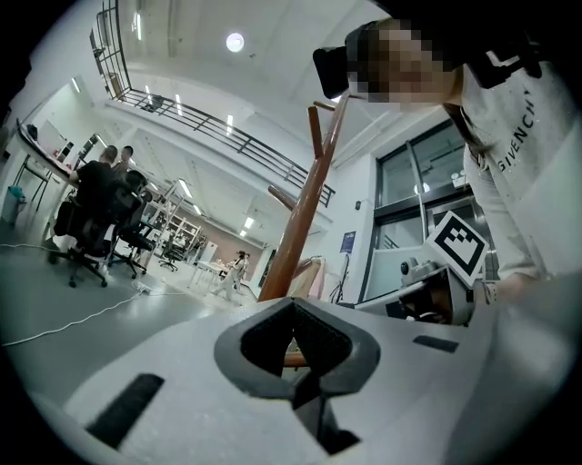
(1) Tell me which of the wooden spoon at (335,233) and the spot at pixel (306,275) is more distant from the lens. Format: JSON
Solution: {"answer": null}
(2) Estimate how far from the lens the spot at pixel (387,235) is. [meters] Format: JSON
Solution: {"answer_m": 2.3}
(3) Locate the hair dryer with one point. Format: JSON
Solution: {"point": null}
